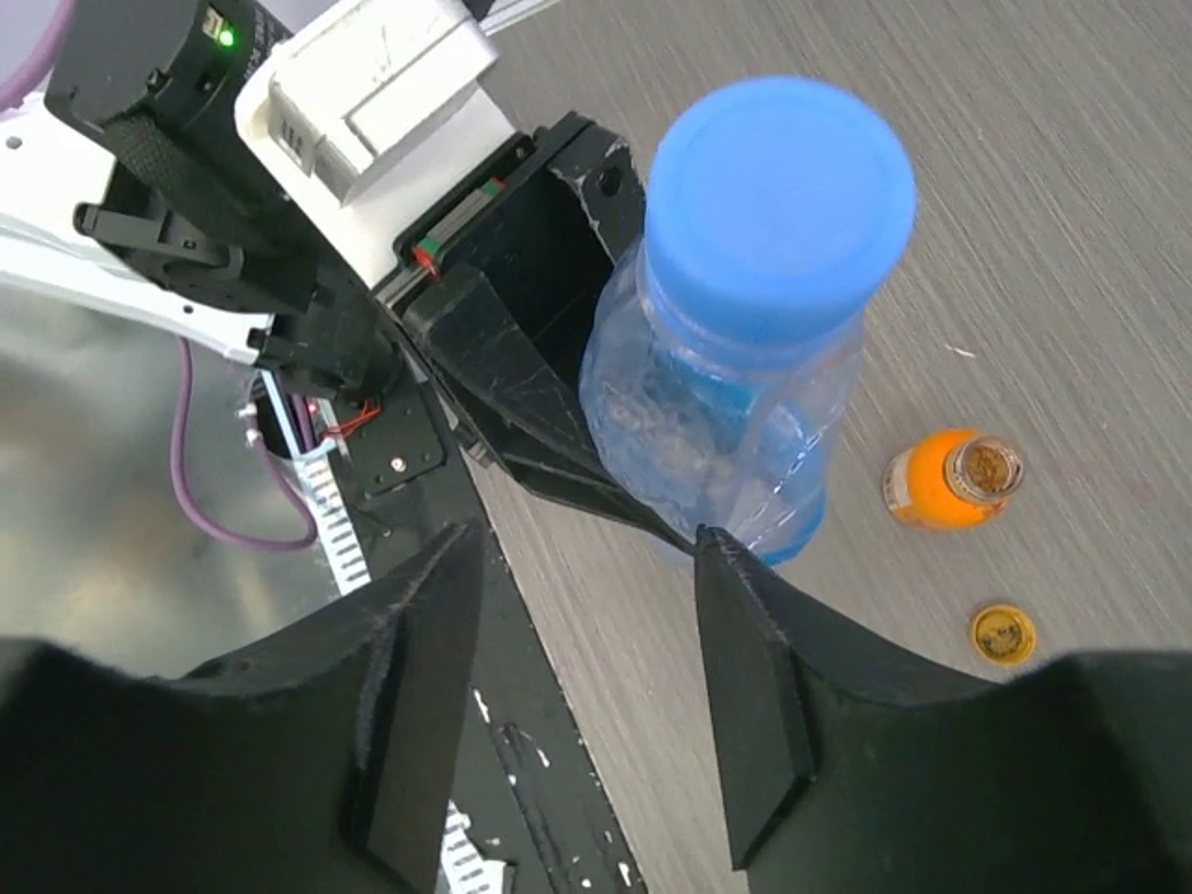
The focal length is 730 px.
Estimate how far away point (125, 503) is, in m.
0.597
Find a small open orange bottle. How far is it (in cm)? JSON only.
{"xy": [950, 477], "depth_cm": 43.1}
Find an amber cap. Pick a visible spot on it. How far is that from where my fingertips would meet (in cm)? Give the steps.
Where the fingertips would meet: pixel (585, 534), depth ≈ 14.9 cm
Amber cap: pixel (1002, 634), depth ≈ 50.2 cm
Forward = object depth - fingertip depth = 50.2 - 14.9 = 35.3 cm
Right of the fingertips ≈ 28.3 cm
Down from the fingertips ≈ 11.3 cm
Distance = √(forward² + right² + down²) = √(35.3² + 28.3² + 11.3²) = 46.6 cm
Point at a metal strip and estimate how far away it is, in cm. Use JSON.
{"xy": [94, 541], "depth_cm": 59.4}
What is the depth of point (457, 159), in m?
0.187
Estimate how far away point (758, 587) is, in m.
0.103
